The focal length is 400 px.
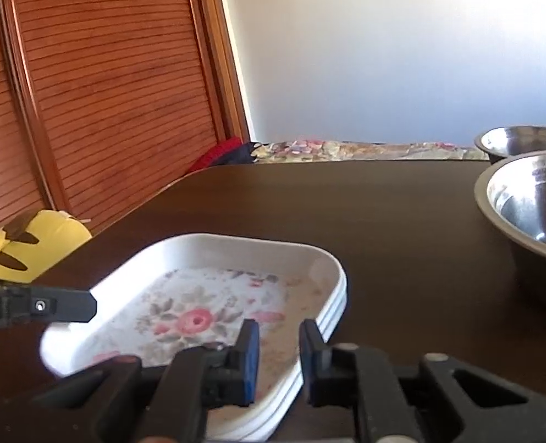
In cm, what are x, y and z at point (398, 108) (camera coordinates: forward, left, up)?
(203.1, -66.1, 60.2)

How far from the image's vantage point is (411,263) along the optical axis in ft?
0.887

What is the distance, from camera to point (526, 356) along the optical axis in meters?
0.170

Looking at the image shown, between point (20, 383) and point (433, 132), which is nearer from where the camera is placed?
point (20, 383)

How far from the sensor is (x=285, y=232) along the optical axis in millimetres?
353

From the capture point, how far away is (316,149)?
1.481 meters

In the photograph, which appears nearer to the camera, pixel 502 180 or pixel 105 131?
pixel 502 180

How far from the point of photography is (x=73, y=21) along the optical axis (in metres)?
0.857

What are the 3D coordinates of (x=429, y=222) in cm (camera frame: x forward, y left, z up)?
(31.8, -12.9, 0.0)

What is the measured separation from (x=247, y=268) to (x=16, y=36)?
34.04 inches

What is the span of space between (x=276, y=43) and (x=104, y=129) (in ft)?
4.931

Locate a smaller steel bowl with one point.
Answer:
(536,141)

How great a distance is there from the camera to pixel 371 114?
2118mm

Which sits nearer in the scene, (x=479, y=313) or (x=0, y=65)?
(x=479, y=313)

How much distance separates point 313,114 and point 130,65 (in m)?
1.401

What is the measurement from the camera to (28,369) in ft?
0.776

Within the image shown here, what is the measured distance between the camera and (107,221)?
101.9 centimetres

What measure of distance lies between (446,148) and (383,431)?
54.96 inches
